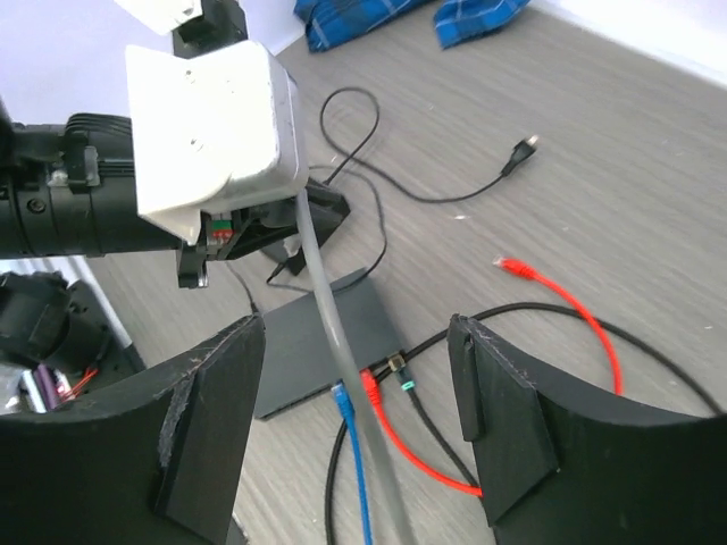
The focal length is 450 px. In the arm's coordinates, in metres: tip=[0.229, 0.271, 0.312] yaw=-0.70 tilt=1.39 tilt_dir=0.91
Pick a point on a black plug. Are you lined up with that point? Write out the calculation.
Black plug: at (526, 148)
Spot straight below the gripper: (430, 447)
Error right in the image: about 0.130 m
Error up in the image: about 0.305 m
Image right, in the arm's axes = (cos(yaw), sin(yaw)) = (cos(-0.70), sin(-0.70)) = (0.765, -0.644)
Image up, in the arm's axes = (-sin(yaw), cos(yaw)) = (0.644, 0.765)
Move = error right * image right + error up * image up = 0.130 * (0.765, -0.644) + 0.305 * (0.644, 0.765) = (0.296, 0.150) m
Target = tip + move = (0.229, 0.271) + (0.296, 0.150) = (0.525, 0.421) m
Length of the move = sqrt(0.296^2 + 0.150^2) = 0.332 m
Lined up (within 0.02 m)? 0.332 >= 0.02, so no
